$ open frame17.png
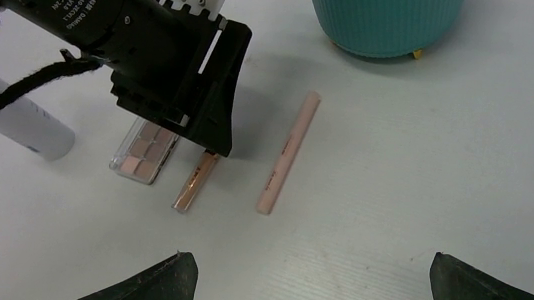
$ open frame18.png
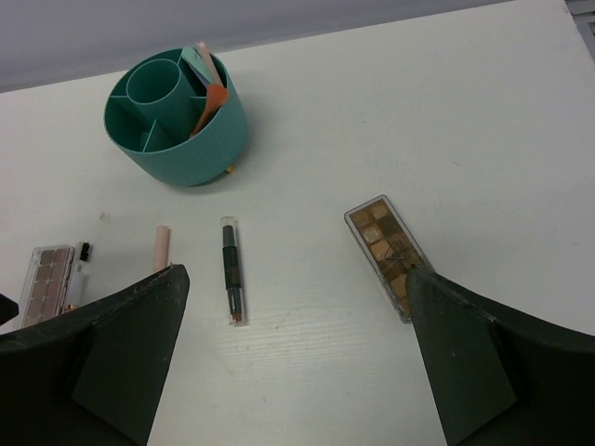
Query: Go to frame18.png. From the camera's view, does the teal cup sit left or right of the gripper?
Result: left
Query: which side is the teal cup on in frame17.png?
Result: right
